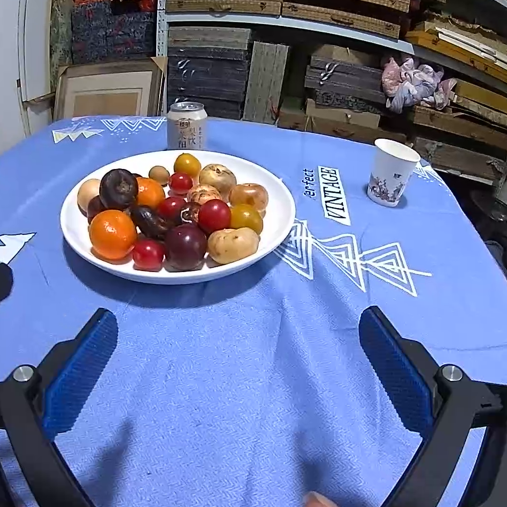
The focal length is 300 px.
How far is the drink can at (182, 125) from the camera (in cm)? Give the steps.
Actual size ≈ 6.2 cm
Endpoints: (166, 125), (206, 125)
Size in the image = 206 − 166 = 40 px
Distance from the camera = focal length × actual size ÷ size in the image = 300 × 6.2 ÷ 40 = 46.5 cm
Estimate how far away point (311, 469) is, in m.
0.138
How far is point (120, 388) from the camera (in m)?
0.177
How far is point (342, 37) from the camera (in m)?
1.141
